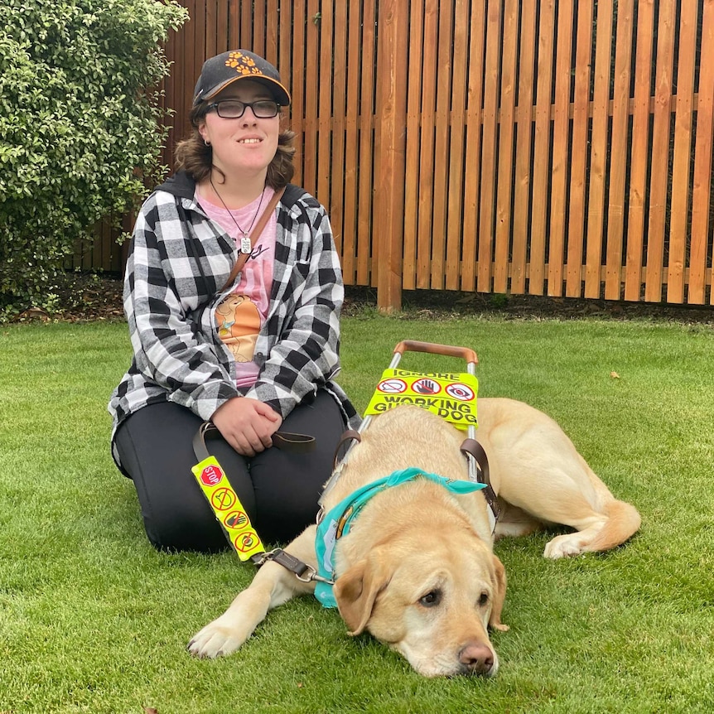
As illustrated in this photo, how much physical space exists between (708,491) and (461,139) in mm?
5186

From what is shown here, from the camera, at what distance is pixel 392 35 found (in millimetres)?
7906

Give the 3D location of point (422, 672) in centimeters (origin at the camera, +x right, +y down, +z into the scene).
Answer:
(17, 81, 207)

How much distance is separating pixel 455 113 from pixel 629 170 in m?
1.73

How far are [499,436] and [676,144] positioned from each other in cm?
462

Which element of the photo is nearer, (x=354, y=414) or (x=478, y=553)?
(x=478, y=553)

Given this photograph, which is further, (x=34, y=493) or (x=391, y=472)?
(x=34, y=493)

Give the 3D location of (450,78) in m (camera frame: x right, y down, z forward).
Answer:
(0.91, -2.73, 7.89)

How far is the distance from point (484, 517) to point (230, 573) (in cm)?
89

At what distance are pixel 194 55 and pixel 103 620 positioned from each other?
29.0 feet

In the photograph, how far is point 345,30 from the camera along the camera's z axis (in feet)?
27.7

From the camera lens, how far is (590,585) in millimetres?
2607

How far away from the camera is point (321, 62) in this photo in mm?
8609

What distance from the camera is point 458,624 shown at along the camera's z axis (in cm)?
207

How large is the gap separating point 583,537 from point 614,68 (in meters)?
5.86

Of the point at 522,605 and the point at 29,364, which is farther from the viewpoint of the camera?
the point at 29,364

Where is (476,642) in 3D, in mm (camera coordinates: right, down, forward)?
(299, 713, 2016)

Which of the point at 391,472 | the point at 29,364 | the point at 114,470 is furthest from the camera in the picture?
the point at 29,364

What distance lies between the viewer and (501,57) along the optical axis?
7.70m

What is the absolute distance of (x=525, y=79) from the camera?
7.45 m

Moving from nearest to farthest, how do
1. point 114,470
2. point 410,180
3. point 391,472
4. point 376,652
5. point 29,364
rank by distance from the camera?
point 376,652 < point 391,472 < point 114,470 < point 29,364 < point 410,180

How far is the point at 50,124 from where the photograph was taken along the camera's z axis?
781 centimetres

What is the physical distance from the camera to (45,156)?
789 centimetres
